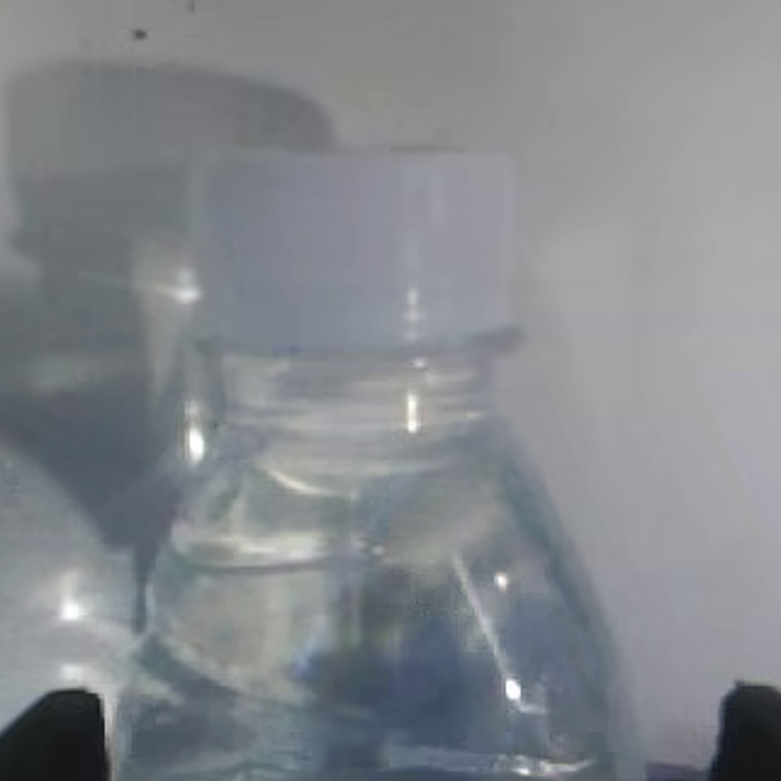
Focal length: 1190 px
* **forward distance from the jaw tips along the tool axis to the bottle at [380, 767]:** 22mm
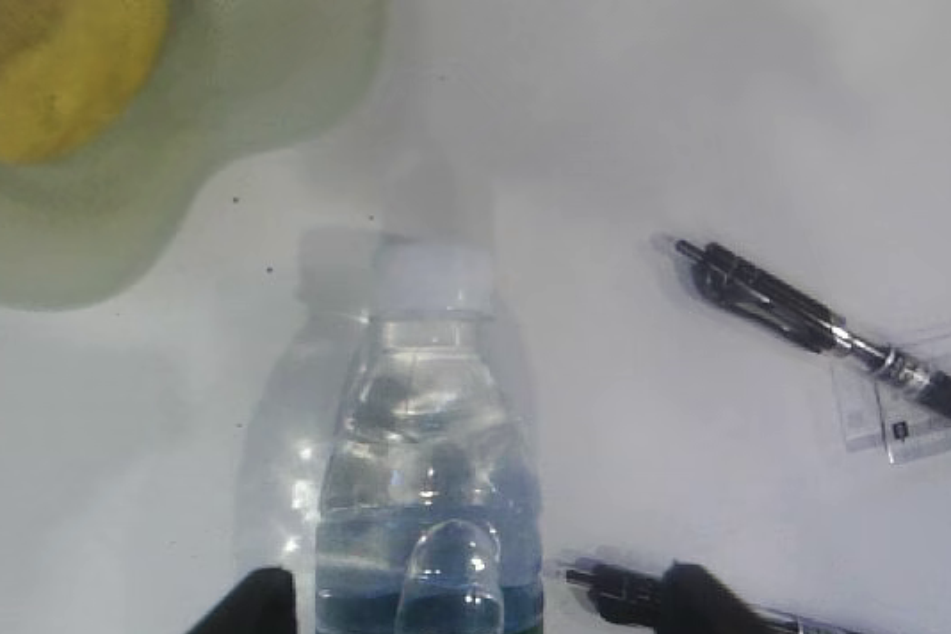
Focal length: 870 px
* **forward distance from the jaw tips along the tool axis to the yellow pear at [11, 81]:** 98mm
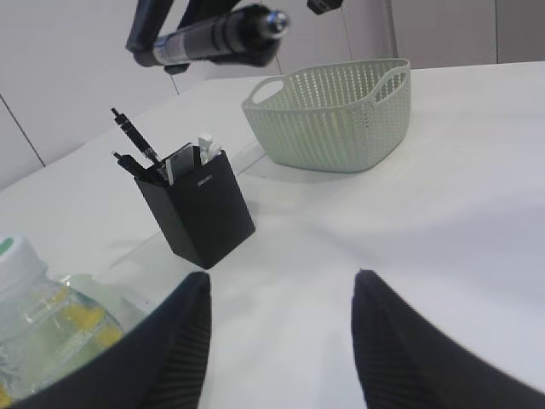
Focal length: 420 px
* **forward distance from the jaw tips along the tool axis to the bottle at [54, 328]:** 59mm
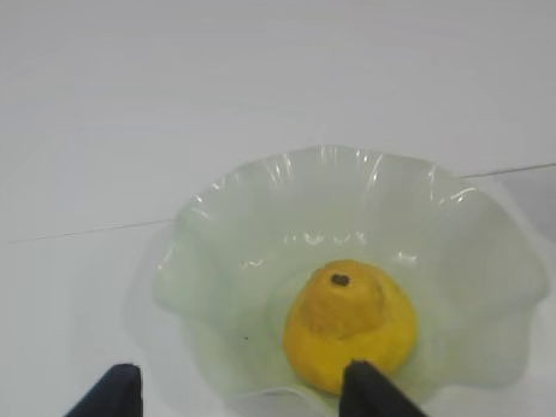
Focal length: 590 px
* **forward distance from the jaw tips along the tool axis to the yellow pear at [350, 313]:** 160mm
